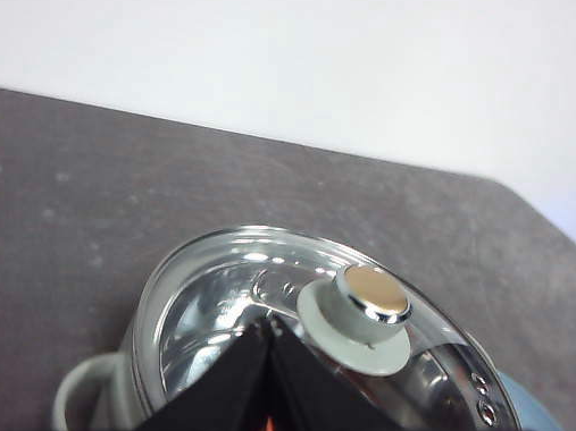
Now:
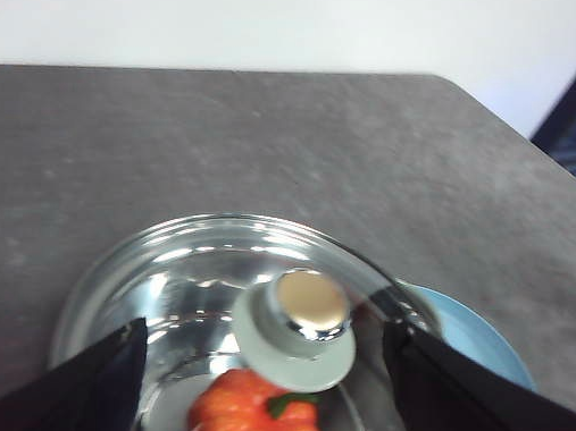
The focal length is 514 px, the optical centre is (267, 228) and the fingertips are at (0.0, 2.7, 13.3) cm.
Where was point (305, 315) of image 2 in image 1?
[369, 298]
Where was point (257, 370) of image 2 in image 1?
[321, 348]
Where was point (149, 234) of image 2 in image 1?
[230, 234]
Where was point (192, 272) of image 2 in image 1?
[260, 281]
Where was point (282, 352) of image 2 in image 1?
[344, 335]
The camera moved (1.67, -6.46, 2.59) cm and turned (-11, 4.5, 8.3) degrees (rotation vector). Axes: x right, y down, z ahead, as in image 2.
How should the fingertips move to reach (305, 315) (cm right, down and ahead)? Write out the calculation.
Match in image 1: (369, 298)
Lens distortion: small
With the camera's turn undone = (369, 298) rotated by (11, -4.5, -8.3) degrees = (329, 187)
Disparity in y = 187 - 315 = -128 px
Pixels from centre = 187 - 228 = -41 px
Depth = (focal length · move down - pixels from centre · move ahead) / disparity = (514 · (-6.46) - (-41) · 2.59) / (-128) = (-3320.44 - (-106.19)) / (-128) = -3214.25 / (-128) = 25.1 cm
Right of the camera = (x - centre x) · depth / focal length = (305 - 267) · 25.1 / 514 = 1.9 cm
Down from the camera = (y - centre y) · depth / focal length = (315 - 228) · 25.1 / 514 = 4.2 cm
Offset = (right, down, depth) - fingertips = (1.9, 4.2, 25.1) - (0.0, 2.7, 13.3) = (1.9, 1.5, 11.8) cm
Between the fingers? no
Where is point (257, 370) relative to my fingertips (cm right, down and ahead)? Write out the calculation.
Match in image 1: (321, 348)
Lens distortion: small
With the camera's turn undone = (321, 348) rotated by (11, -4.5, -8.3) degrees = (289, 241)
Disparity in y = 241 - 370 = -129 px
Pixels from centre = 241 - 228 = 13 px
Depth = (focal length · move down - pixels from centre · move ahead) / disparity = (514 · (-6.46) - 13 · 2.59) / (-129) = (-3320.44 - 33.67) / (-129) = -3354.11 / (-129) = 26.0 cm
Right of the camera = (x - centre x) · depth / focal length = (257 - 267) · 26.0 / 514 = -0.5 cm
Down from the camera = (y - centre y) · depth / focal length = (370 - 228) · 26.0 / 514 = 7.2 cm
Offset = (right, down, depth) - fingertips = (-0.5, 7.2, 26.0) - (0.0, 2.7, 13.3) = (-0.5, 4.5, 12.7) cm
Between the fingers? no
